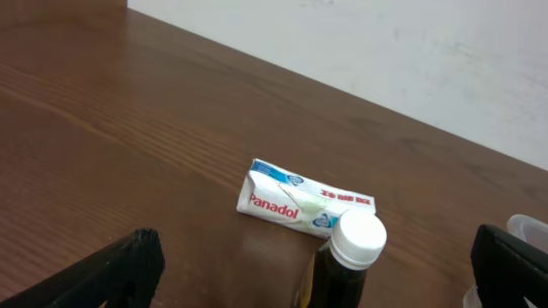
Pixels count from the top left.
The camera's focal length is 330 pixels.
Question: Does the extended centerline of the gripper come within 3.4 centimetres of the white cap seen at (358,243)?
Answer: no

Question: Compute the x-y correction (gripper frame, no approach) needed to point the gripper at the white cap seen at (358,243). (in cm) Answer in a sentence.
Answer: It's 2.7 centimetres right and 6.5 centimetres down.

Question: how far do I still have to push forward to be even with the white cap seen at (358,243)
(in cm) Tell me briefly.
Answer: Close to 6.4 centimetres.

